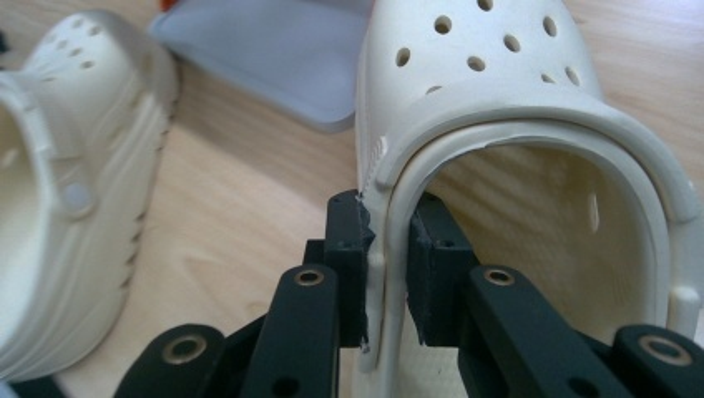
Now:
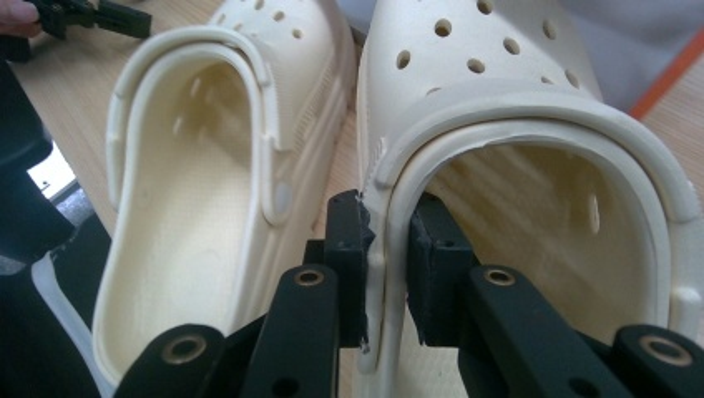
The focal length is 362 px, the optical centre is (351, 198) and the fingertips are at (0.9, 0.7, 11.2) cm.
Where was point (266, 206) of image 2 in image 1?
[56, 204]
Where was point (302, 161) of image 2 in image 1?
[112, 165]
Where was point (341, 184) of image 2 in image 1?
[167, 181]
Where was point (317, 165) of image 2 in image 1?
[133, 167]
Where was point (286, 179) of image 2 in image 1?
[80, 180]
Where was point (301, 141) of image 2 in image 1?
[105, 150]
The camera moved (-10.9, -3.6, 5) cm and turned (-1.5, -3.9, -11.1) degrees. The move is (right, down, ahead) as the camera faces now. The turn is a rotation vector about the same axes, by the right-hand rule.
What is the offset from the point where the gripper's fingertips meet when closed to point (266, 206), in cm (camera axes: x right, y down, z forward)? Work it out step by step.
In image 1: (56, 204)
Lens distortion: small
Without the rotation = (56, 204) rotated by (1.5, 3.9, 11.1) degrees = (99, 143)
Disparity in x = 99 - 266 = -167 px
Pixels from centre = 99 - 351 = -252 px
Depth = (focal length * move right - pixels from centre * move ahead) / disparity = (362 * (-10.9) - (-252) * 5) / (-167) = (-3945.8 - (-1260)) / (-167) = -2685.8 / (-167) = 16.1 cm
Right of the camera = (x - centre x) * depth / focal length = (266 - 351) * 16.1 / 362 = -3.8 cm
Down from the camera = (y - centre y) * depth / focal length = (206 - 198) * 16.1 / 362 = 0.4 cm
From the fingertips = (right, down, depth) - fingertips = (-3.8, 0.4, 16.1) - (0.9, 0.7, 11.2) = (-4.7, -0.3, 4.9) cm
Between the fingers? no
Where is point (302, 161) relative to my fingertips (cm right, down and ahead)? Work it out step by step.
In image 1: (112, 165)
Lens distortion: small
Without the rotation = (112, 165) rotated by (1.5, 3.9, 11.1) degrees = (156, 115)
Disparity in x = 156 - 302 = -146 px
Pixels from centre = 156 - 351 = -195 px
Depth = (focal length * move right - pixels from centre * move ahead) / disparity = (362 * (-10.9) - (-195) * 5) / (-146) = (-3945.8 - (-975)) / (-146) = -2970.8 / (-146) = 20.3 cm
Right of the camera = (x - centre x) * depth / focal length = (302 - 351) * 20.3 / 362 = -2.7 cm
Down from the camera = (y - centre y) * depth / focal length = (161 - 198) * 20.3 / 362 = -2.1 cm
From the fingertips = (right, down, depth) - fingertips = (-2.7, -2.1, 20.3) - (0.9, 0.7, 11.2) = (-3.6, -2.8, 9.1) cm
Between the fingers? no
